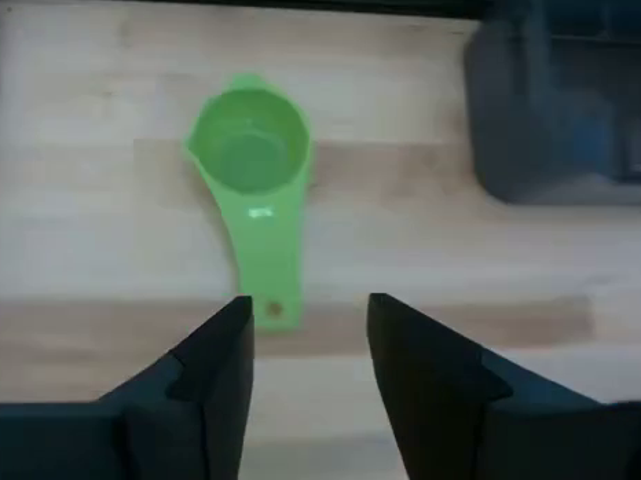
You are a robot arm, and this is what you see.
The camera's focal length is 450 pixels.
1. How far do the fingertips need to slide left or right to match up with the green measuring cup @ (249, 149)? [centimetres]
2.2 to the left
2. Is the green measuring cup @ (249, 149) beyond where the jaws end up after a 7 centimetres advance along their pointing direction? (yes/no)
Yes.
